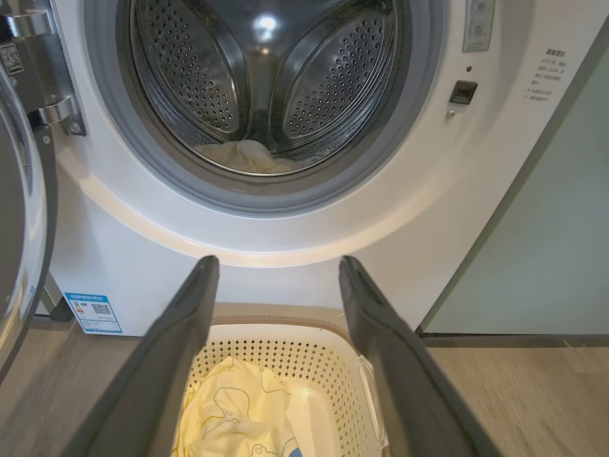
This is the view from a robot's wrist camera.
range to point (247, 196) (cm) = 38.4
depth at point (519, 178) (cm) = 36.8
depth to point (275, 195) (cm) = 38.7
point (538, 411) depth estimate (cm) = 58.0
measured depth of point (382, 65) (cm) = 31.0
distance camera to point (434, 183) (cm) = 37.3
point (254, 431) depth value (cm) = 41.2
